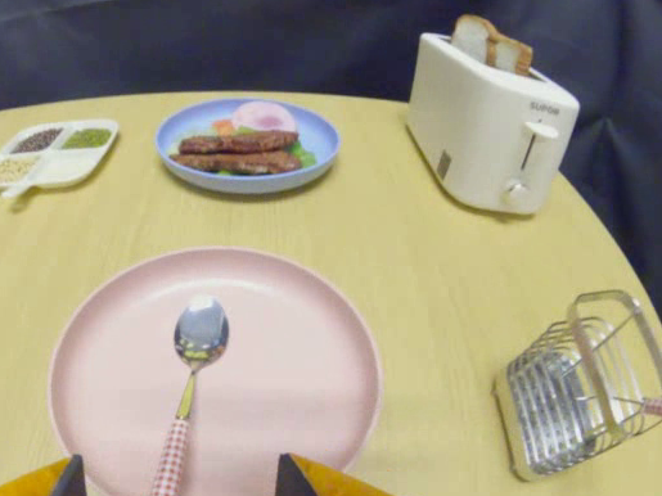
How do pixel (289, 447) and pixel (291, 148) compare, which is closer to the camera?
Pixel (289, 447).
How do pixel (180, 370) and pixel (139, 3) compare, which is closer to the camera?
Pixel (180, 370).
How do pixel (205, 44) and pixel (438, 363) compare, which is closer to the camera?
Pixel (438, 363).
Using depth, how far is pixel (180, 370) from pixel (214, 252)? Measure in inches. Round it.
4 inches.
